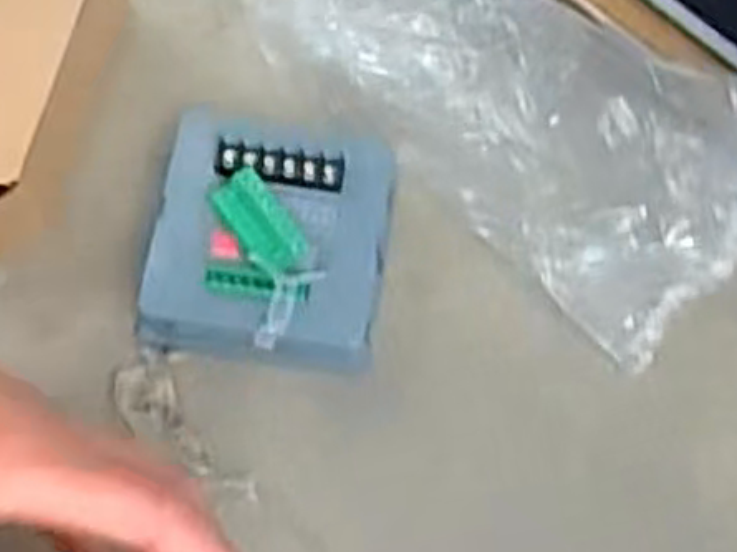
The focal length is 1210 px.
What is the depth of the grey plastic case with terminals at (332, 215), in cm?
50.8
